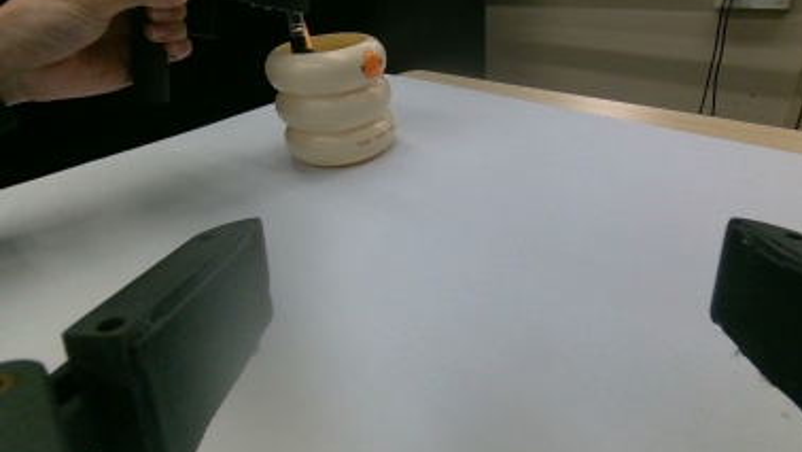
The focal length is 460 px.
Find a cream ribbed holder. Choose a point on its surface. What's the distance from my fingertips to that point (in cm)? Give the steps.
Where the fingertips would meet: pixel (485, 230), depth ≈ 11.2 cm
Cream ribbed holder: pixel (332, 102), depth ≈ 37.3 cm
Forward = object depth − fingertip depth = 37.3 − 11.2 = 26.1 cm
Right of the fingertips ≈ -10.4 cm
Down from the fingertips ≈ -8.8 cm
Straight-line distance = √(forward² + right² + down²) = √(26.1² + (-10.4)² + (-8.8)²) = 29.4 cm
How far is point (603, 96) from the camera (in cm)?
157.8
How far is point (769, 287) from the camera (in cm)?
7.4
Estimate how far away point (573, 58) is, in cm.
158.8
